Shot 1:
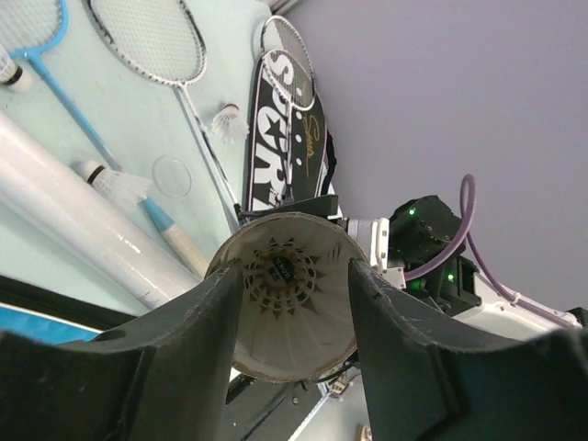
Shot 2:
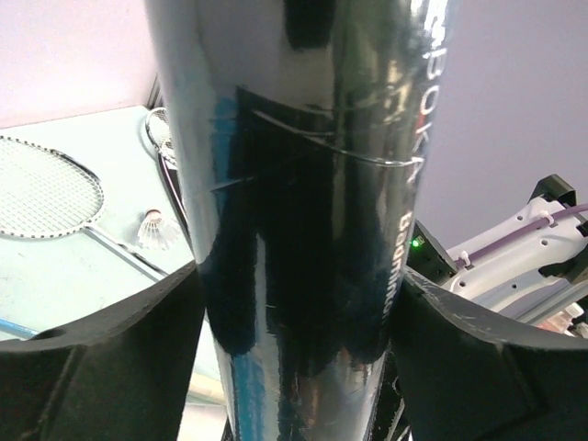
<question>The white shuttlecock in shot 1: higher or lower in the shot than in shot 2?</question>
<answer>Higher.</answer>
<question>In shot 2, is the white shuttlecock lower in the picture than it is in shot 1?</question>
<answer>Yes.</answer>
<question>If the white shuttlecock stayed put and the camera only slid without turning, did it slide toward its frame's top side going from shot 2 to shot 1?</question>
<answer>No.</answer>
